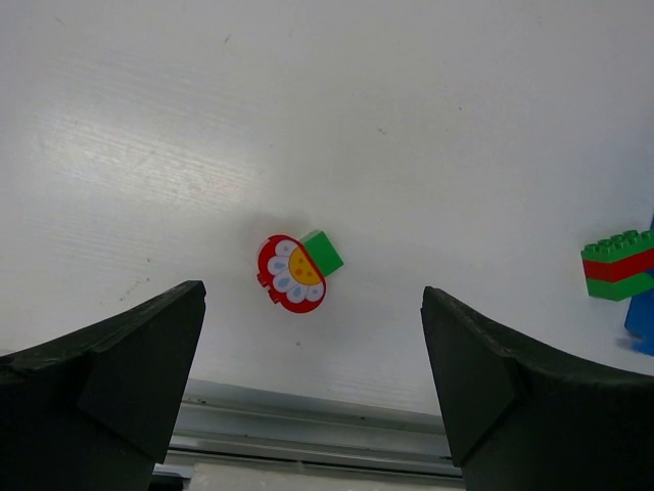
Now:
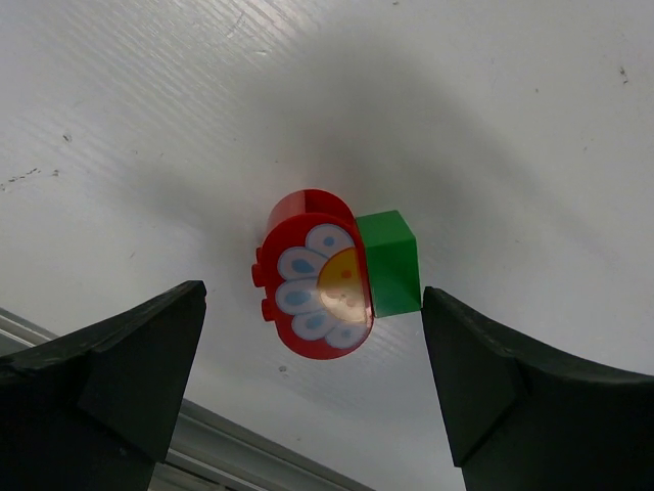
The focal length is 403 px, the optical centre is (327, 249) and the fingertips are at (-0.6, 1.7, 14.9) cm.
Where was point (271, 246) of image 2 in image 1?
[261, 261]
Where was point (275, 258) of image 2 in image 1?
[265, 266]
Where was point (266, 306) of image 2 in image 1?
[271, 293]
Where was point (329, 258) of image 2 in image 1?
[289, 256]
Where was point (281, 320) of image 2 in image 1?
[281, 297]
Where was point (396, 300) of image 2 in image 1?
[330, 263]
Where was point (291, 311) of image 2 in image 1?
[284, 290]
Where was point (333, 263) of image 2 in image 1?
[292, 258]
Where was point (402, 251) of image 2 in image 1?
[320, 238]
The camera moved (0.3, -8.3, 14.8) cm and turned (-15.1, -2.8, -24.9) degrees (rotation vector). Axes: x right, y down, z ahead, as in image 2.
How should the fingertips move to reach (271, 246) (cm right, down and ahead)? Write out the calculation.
Match in image 1: (261, 261)
Lens distortion: small
With the camera's turn undone = (261, 261) rotated by (15.1, 2.8, 24.9) degrees = (303, 131)
Parallax in y = 131 - 246 = -115 px
Pixels from centre = 131 - 249 = -118 px
Depth = (focal length · move down - pixels from centre · move ahead) / parallax = (403 · (-8.3) - (-118) · 14.8) / (-115) = (-3344.9 - (-1746.4)) / (-115) = -1598.5 / (-115) = 13.9 cm
Right of the camera = (x - centre x) · depth / focal length = (271 - 327) · 13.9 / 403 = -1.9 cm
Down from the camera = (y - centre y) · depth / focal length = (246 - 249) · 13.9 / 403 = -0.1 cm
Offset = (right, down, depth) - fingertips = (-1.9, -0.1, 13.9) - (-0.6, 1.7, 14.9) = (-1.3, -1.8, -1.0) cm
Would closing now pinch that exact spot? no
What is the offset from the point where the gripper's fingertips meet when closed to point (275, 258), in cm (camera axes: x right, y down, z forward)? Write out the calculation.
Match in image 1: (265, 266)
Lens distortion: small
With the camera's turn undone = (265, 266) rotated by (15.1, 2.8, 24.9) degrees = (305, 137)
Parallax in y = 137 - 258 = -121 px
Pixels from centre = 137 - 249 = -112 px
Depth = (focal length · move down - pixels from centre · move ahead) / parallax = (403 · (-8.3) - (-112) · 14.8) / (-121) = (-3344.9 - (-1657.6)) / (-121) = -1687.3 / (-121) = 13.9 cm
Right of the camera = (x - centre x) · depth / focal length = (275 - 327) · 13.9 / 403 = -1.8 cm
Down from the camera = (y - centre y) · depth / focal length = (258 - 249) · 13.9 / 403 = 0.3 cm
Offset = (right, down, depth) - fingertips = (-1.8, 0.3, 13.9) - (-0.6, 1.7, 14.9) = (-1.2, -1.4, -1.0) cm
Would closing now pinch that exact spot? maybe
